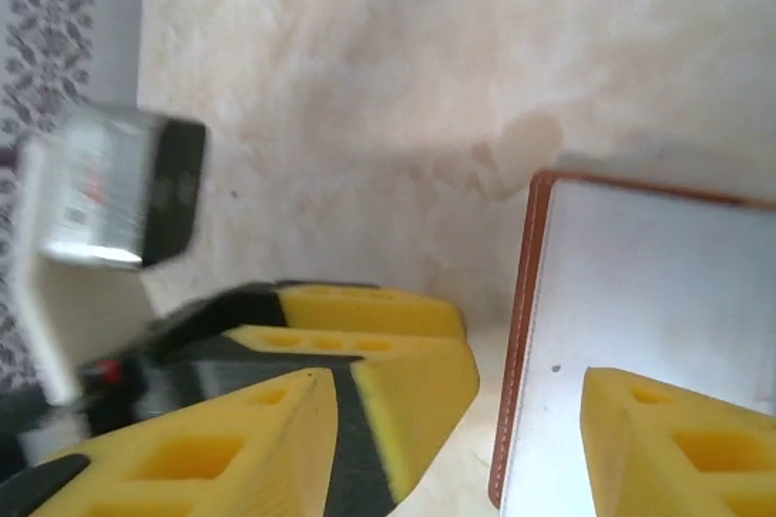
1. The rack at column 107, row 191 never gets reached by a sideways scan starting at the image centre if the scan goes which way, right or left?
Right.
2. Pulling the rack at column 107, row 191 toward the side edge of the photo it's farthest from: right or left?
Right.
